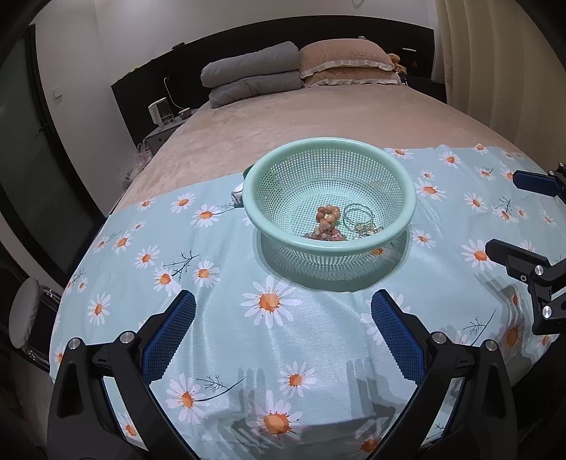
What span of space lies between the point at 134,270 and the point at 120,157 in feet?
6.219

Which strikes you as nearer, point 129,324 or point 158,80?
point 129,324

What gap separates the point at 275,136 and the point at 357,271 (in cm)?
46.1

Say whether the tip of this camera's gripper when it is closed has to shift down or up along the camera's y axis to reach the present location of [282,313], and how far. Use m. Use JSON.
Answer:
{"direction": "down", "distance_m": 0.054}

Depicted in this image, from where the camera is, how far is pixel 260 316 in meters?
0.223

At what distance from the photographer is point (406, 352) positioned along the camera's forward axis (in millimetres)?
66

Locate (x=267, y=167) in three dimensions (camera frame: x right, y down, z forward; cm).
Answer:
(-2.0, -8.8, 29.4)

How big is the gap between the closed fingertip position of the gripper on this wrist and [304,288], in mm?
111

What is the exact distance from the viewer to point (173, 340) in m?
0.081

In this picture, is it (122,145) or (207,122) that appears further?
(122,145)

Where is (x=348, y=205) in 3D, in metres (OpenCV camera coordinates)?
(0.099, -0.038, 0.315)

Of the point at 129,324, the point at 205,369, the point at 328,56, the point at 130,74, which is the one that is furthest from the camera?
the point at 130,74

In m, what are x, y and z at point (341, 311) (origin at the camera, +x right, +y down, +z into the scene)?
(0.061, 0.084, 0.209)

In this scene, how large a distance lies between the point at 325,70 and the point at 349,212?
130.8cm

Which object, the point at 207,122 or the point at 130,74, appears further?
the point at 130,74

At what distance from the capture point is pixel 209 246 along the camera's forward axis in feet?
1.018

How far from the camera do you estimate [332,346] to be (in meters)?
0.188

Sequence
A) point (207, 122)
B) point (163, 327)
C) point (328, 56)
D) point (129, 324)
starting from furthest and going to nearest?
point (328, 56)
point (207, 122)
point (129, 324)
point (163, 327)

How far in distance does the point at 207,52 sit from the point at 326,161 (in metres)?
1.695

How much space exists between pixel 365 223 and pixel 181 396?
12.67 inches

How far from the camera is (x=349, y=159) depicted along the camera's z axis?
315 millimetres

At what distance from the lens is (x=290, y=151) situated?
31.2 cm

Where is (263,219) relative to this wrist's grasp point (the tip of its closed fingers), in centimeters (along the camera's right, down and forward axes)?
(-1.9, -4.6, 8.5)

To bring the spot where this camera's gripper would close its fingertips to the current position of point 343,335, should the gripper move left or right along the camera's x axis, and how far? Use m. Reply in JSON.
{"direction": "right", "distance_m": 0.061}

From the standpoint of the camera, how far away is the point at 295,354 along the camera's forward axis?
0.625 ft

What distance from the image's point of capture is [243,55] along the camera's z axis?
40.28 inches

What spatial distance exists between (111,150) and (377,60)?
7.260ft
